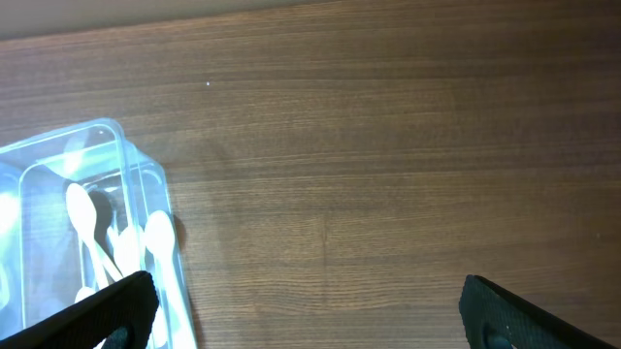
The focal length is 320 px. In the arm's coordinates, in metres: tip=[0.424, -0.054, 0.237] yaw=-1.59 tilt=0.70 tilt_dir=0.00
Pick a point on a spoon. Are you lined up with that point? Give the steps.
Spoon: pixel (158, 229)
Going straight down, the gripper lands at: (313, 269)
Offset right in the picture ≈ -0.169 m
Offset up in the picture ≈ 0.041 m
Picture right, in the arm's axes = (cos(yaw), sin(yaw)) = (cos(-1.59), sin(-1.59)) = (-0.019, -1.000)
Picture up, in the arm's axes = (-sin(yaw), cos(yaw)) = (1.000, -0.019)
Move = offset right * picture right + offset up * picture up = -0.169 * (-0.019, -1.000) + 0.041 * (1.000, -0.019) = (0.044, 0.168) m
Target = tip + move = (0.424, -0.054) + (0.044, 0.168) = (0.468, 0.114) m
Distance to move = sqrt(0.044^2 + 0.168^2) = 0.174 m
Lined up (within 0.02 m)? 0.174 >= 0.02, so no
